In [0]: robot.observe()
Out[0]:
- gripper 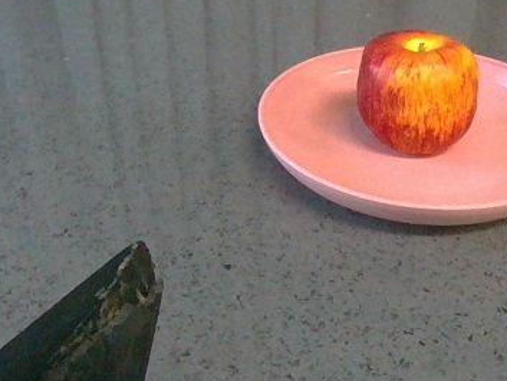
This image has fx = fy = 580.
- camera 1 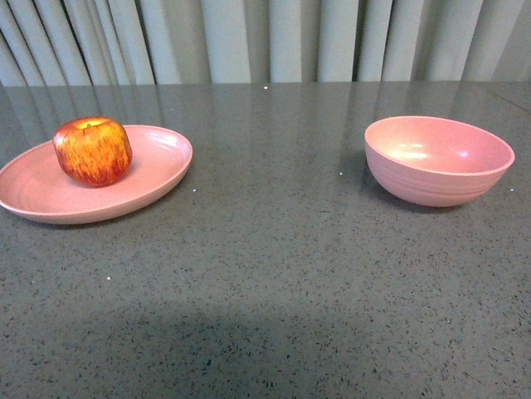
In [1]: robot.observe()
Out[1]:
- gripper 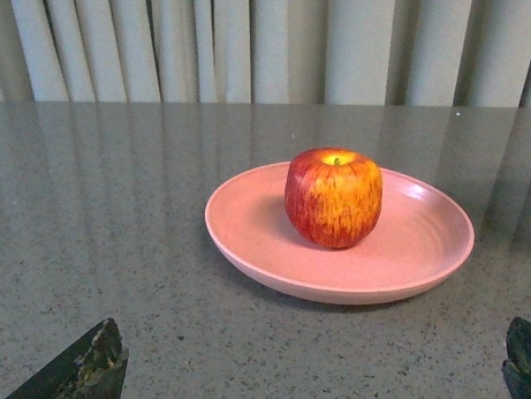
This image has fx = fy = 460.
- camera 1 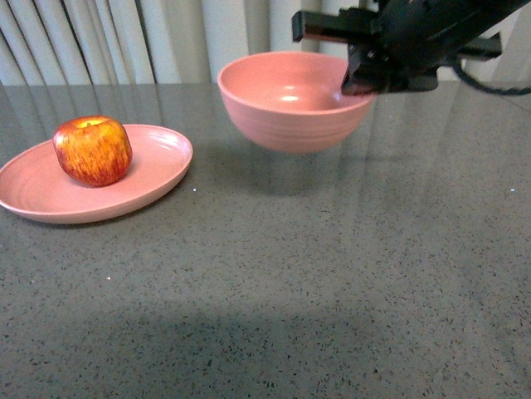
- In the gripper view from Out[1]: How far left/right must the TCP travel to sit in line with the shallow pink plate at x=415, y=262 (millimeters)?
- Right by 99 mm.
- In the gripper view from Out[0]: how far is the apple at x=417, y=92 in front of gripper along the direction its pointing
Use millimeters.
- 199 mm.
